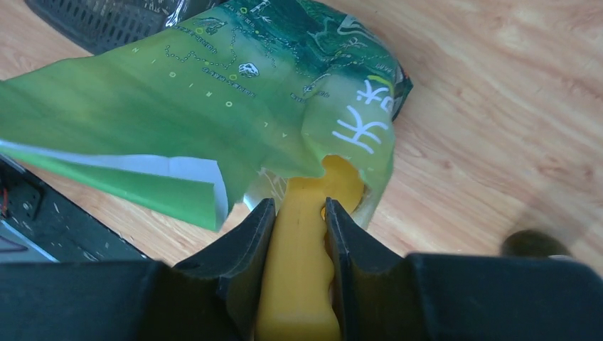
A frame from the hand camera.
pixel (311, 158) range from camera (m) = 0.171
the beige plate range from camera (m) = Can't see any beige plate.
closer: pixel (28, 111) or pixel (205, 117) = pixel (28, 111)
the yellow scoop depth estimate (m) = 0.091
